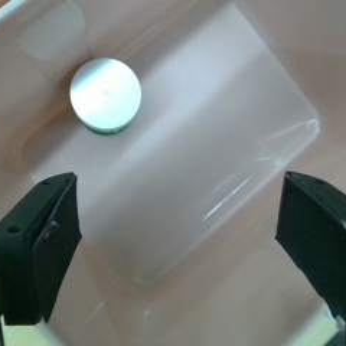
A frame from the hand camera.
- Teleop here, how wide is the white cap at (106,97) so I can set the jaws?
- approximately 4.1 cm
